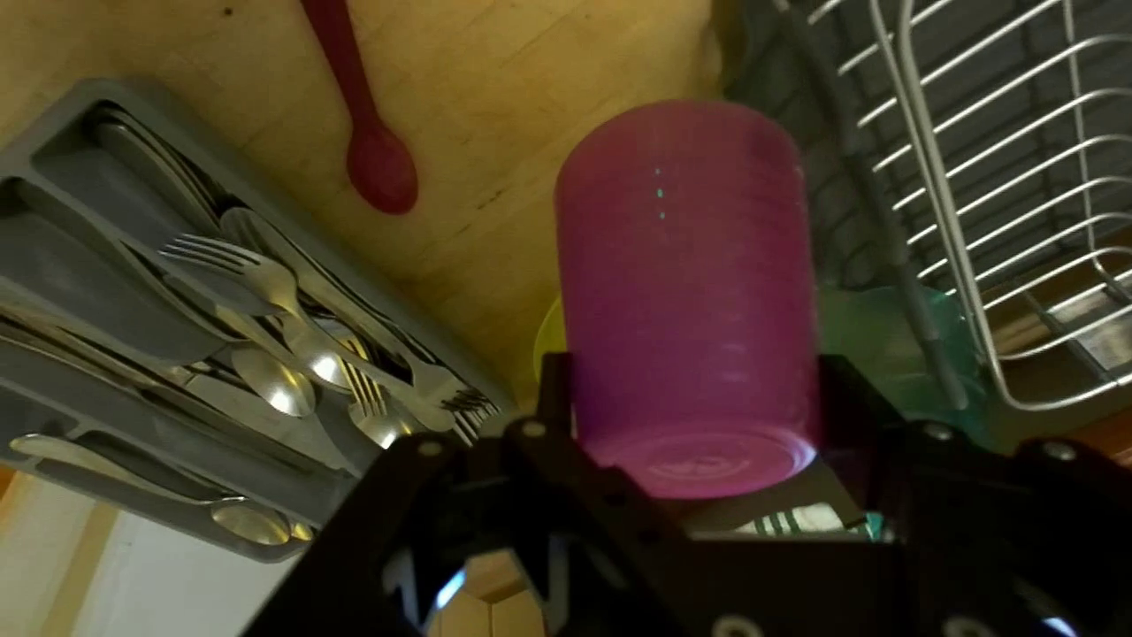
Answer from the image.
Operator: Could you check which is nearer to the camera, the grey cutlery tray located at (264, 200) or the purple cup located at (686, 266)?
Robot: The purple cup, I think.
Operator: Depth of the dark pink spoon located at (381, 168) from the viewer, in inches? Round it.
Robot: Roughly 13 inches from the viewpoint.
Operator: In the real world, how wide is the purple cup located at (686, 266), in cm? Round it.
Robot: Close to 6 centimetres.
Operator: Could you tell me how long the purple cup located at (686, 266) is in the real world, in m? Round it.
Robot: Somewhere around 0.10 metres.
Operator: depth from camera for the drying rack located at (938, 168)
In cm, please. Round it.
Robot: That's 23 centimetres.
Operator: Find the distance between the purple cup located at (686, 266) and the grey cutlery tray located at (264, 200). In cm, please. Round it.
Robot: ~23 centimetres
